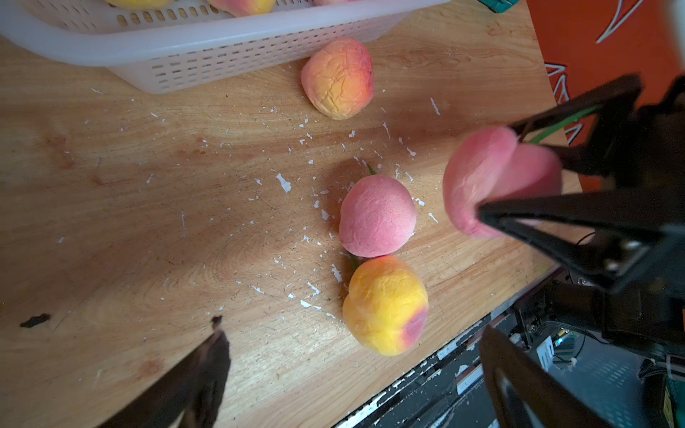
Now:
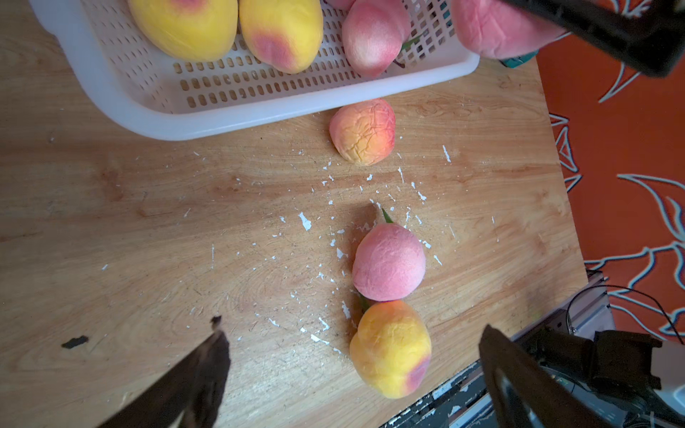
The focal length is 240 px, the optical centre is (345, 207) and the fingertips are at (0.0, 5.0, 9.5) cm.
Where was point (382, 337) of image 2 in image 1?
[372, 291]
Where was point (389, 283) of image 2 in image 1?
[376, 234]
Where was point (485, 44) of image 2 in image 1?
out of view
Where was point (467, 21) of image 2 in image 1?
out of view
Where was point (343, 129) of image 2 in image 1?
[313, 75]
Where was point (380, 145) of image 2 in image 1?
[356, 88]
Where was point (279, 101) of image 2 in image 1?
[225, 22]
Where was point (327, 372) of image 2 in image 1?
[321, 338]
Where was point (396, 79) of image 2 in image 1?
[364, 3]
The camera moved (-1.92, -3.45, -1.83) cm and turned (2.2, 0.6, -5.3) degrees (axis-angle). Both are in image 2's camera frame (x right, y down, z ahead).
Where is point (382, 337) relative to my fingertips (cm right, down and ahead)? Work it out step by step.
In image 1: (372, 291)
Lens distortion: small, but non-square pixels can throw off triangulation
Estimated depth: about 21.9 cm
Right of the camera: about 3.3 cm
Down from the camera: about 11.1 cm
Offset = (right, down, depth) - fingertips = (3.3, 11.1, 21.9) - (0.0, 5.0, 9.5) = (3.3, 6.1, 12.4) cm
Would closing now pinch that exact spot? no
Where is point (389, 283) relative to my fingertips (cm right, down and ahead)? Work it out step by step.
In image 1: (376, 234)
Lens distortion: small, but non-square pixels can throw off triangulation
Estimated depth: about 22.5 cm
Right of the camera: about 4.1 cm
Down from the camera: about 6.7 cm
Offset = (right, down, depth) - fingertips = (4.1, 6.7, 22.5) - (0.0, 5.0, 9.5) = (4.1, 1.7, 13.0) cm
Would closing now pinch that exact spot? no
